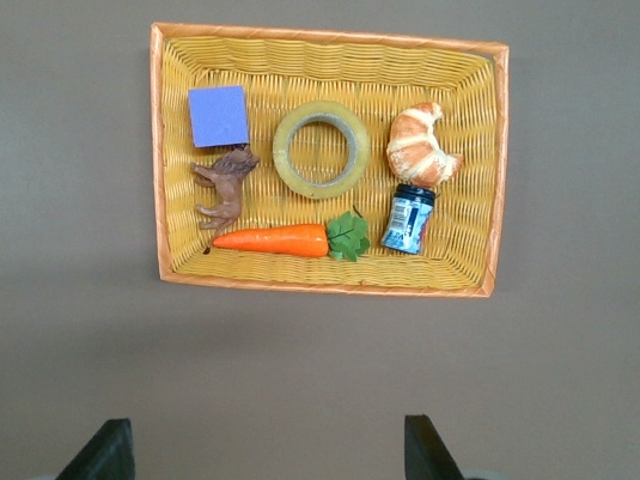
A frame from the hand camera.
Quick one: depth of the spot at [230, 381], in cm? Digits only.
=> 60.1
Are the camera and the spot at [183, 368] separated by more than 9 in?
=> yes
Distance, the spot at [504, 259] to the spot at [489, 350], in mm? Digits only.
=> 124
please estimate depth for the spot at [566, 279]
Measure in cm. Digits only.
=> 61.9
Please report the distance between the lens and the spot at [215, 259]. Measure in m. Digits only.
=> 0.560
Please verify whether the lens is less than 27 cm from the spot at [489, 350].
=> no
